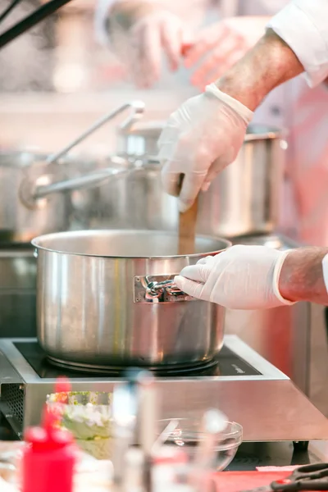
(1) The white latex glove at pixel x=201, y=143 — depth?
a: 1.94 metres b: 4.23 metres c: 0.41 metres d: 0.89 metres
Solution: a
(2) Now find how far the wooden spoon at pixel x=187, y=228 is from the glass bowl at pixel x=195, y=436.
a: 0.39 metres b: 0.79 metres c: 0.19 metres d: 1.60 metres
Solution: a
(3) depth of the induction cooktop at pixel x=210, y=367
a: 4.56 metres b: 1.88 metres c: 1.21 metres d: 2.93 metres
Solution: b
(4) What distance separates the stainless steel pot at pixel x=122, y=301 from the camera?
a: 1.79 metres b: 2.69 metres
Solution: a
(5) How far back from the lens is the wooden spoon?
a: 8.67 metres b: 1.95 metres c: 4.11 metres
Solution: b
